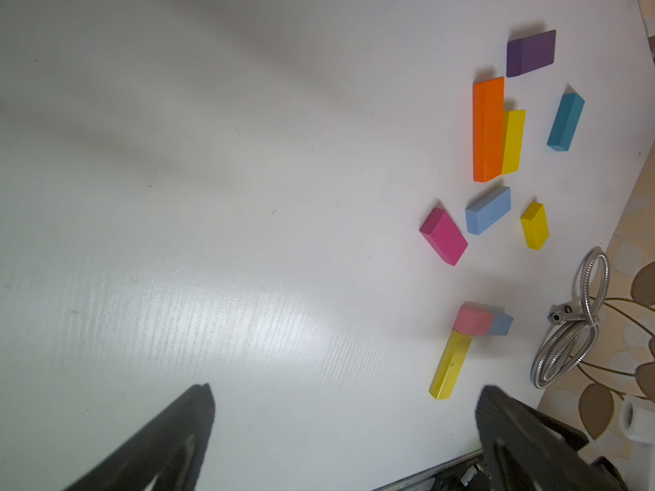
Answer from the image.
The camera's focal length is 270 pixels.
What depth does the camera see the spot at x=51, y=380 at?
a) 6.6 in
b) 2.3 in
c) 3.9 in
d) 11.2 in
a) 6.6 in
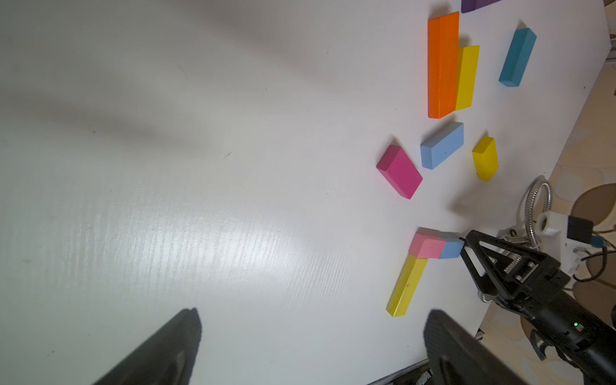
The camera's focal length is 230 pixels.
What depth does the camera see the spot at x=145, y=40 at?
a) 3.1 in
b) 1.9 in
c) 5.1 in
c) 5.1 in
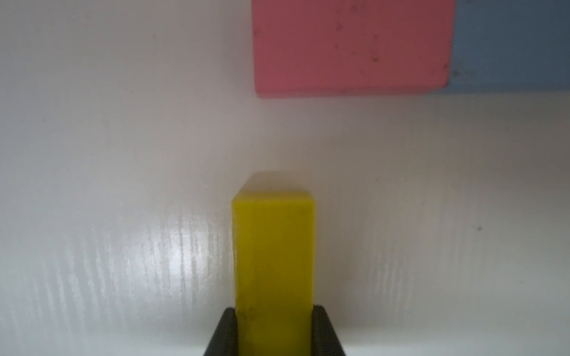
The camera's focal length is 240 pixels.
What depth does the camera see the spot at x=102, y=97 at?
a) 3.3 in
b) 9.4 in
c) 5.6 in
a) 3.3 in
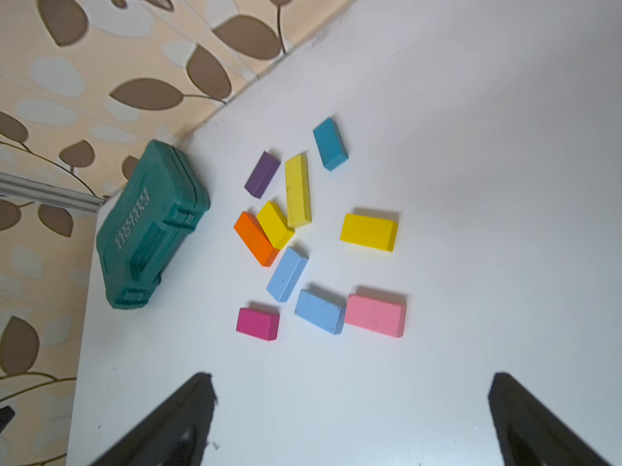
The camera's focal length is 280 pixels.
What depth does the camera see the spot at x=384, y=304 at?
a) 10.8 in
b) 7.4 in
a) 10.8 in
